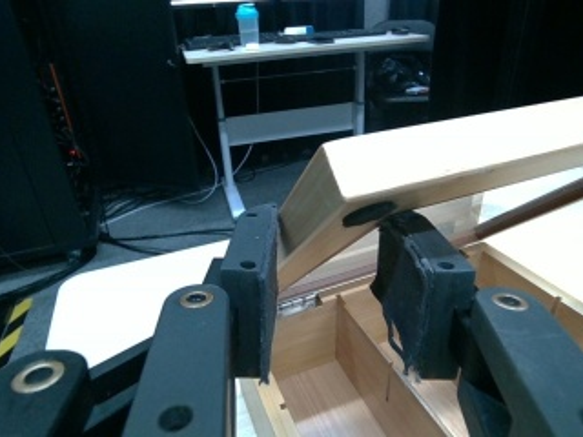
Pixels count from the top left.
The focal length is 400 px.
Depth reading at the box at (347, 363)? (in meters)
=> ~0.30 meters
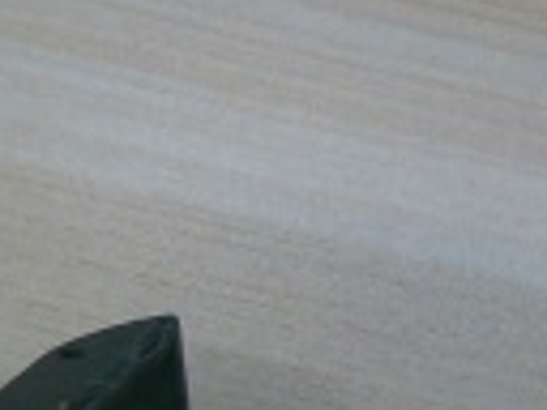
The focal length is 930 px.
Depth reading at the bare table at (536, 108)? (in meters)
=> ~0.15 meters
